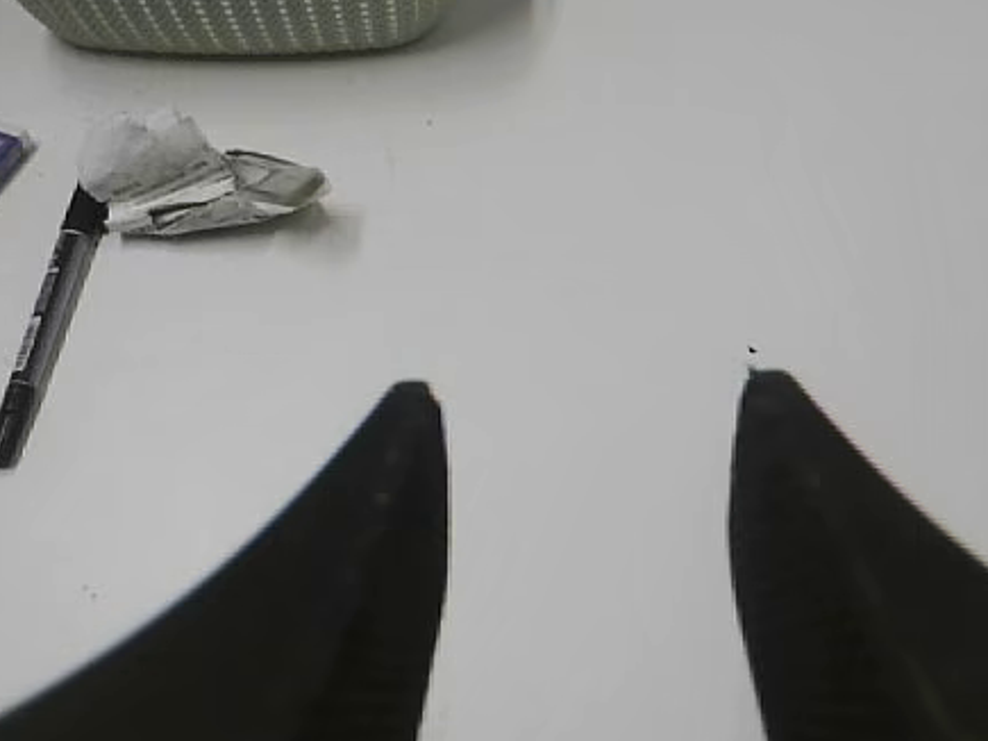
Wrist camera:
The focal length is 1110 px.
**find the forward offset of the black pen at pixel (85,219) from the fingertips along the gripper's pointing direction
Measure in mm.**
approximately 278 millimetres

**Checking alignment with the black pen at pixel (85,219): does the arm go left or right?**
left

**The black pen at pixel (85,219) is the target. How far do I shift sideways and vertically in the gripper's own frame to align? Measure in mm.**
left by 181 millimetres, down by 91 millimetres

